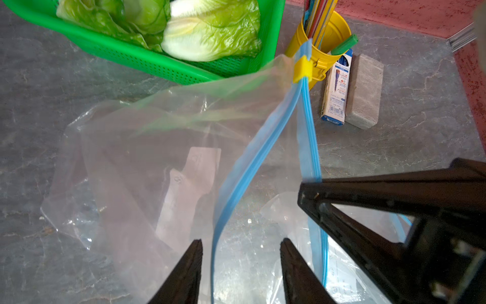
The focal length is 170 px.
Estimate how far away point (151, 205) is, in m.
0.275
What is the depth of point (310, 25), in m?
0.262
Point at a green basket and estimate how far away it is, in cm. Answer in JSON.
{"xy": [149, 61], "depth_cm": 23.0}
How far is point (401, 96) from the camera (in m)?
0.441
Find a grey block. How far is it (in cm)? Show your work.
Position in the image: (367, 69)
Opposite edges: (360, 128), (368, 56)
Size in the image = √((368 − 360)² + (128 − 56)²) = 72 px
Real size ≈ 16.5 cm
Distance from the camera = focal length × real size / size in the image = 170 × 16.5 / 72 = 39.0 cm
